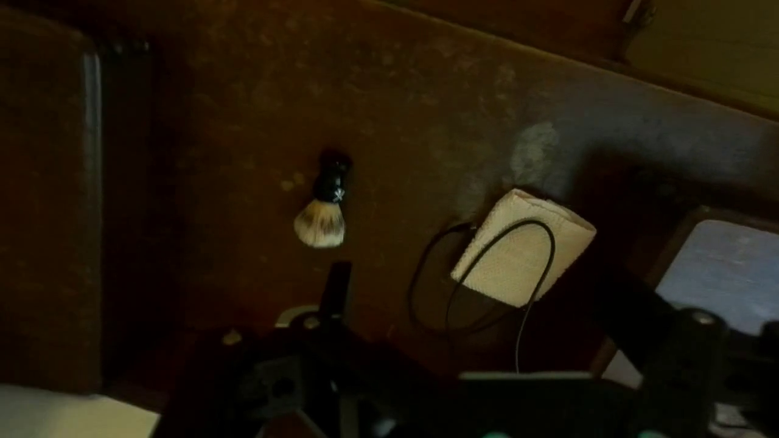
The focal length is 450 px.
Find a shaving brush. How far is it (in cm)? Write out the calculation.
Pixel: (320, 225)
Opposite edges: (317, 247), (326, 150)
Size in the image = √((326 - 317)² + (247 - 150)²) = 97 px
Physical size ≈ 10.7 cm
Distance from the camera = focal length × physical size / size in the image = 450 × 10.7 / 97 = 49.6 cm
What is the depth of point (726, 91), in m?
0.881
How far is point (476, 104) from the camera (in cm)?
47.7
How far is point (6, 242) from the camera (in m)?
0.397
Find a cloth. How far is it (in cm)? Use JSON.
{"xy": [504, 277], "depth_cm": 54.9}
